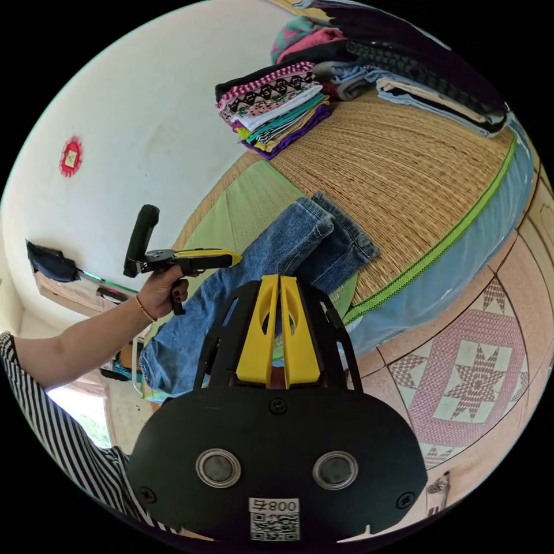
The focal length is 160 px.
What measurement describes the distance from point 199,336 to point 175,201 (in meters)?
1.285

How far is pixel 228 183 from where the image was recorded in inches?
38.47

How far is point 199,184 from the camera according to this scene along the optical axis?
1.150 m

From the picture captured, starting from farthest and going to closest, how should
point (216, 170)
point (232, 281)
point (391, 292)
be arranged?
1. point (216, 170)
2. point (232, 281)
3. point (391, 292)

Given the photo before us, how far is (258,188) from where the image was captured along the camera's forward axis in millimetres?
657

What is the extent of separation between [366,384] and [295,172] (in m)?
1.171

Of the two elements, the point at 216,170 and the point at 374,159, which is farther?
the point at 216,170

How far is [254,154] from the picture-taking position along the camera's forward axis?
2.959ft

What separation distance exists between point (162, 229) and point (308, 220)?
5.224 ft

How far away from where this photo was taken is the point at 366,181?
316 mm

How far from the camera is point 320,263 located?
1.037ft

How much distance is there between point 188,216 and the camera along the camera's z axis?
134.1 centimetres

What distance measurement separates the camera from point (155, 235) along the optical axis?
132.8 centimetres

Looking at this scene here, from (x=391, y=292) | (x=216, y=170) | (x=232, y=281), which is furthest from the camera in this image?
(x=216, y=170)

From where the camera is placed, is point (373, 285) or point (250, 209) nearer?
point (373, 285)

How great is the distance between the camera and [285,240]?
412 millimetres

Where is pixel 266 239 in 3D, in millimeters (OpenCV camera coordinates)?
(-36, -122, 451)

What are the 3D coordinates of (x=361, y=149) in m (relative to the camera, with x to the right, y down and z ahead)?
(0.250, -0.403, 0.352)

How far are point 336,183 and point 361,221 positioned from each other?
16.3cm

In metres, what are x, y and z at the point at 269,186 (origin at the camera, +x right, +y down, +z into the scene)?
(-0.038, -0.395, 0.599)

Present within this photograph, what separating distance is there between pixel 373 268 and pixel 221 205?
3.038 ft

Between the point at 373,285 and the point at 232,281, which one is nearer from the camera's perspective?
the point at 373,285

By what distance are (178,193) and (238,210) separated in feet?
2.964
